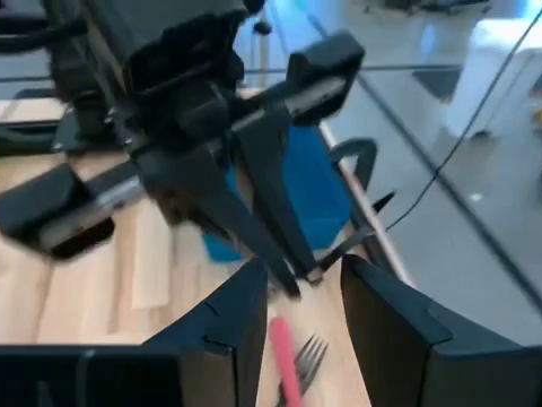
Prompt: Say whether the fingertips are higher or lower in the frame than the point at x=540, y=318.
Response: Higher.

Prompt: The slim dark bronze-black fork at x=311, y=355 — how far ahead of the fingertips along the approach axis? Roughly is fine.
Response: 205 millimeters.

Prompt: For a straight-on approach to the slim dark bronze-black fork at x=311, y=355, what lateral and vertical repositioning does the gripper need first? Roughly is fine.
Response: Right 28 millimeters and down 223 millimeters.

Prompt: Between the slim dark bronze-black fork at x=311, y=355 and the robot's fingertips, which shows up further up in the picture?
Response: The robot's fingertips.

